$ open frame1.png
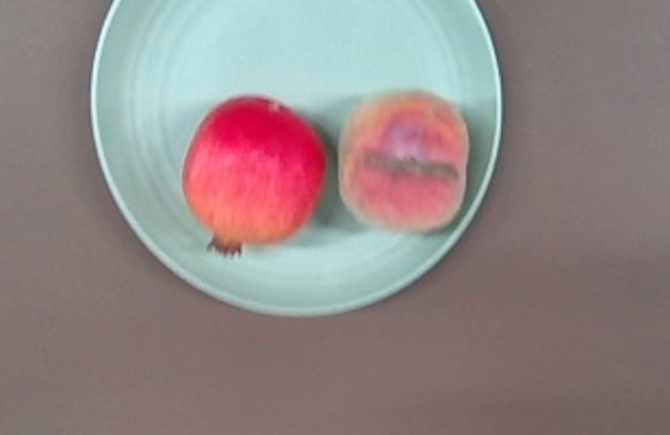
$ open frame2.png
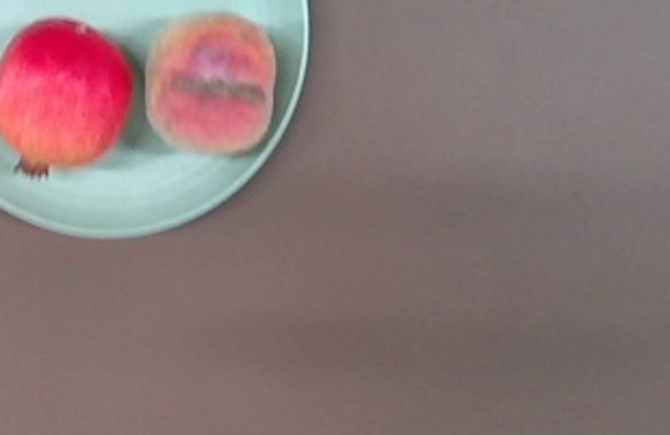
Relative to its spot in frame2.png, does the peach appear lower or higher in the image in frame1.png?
Lower.
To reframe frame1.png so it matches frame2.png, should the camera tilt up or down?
Down.
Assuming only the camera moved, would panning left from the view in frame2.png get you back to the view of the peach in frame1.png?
Yes.
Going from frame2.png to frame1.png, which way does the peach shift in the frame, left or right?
Right.
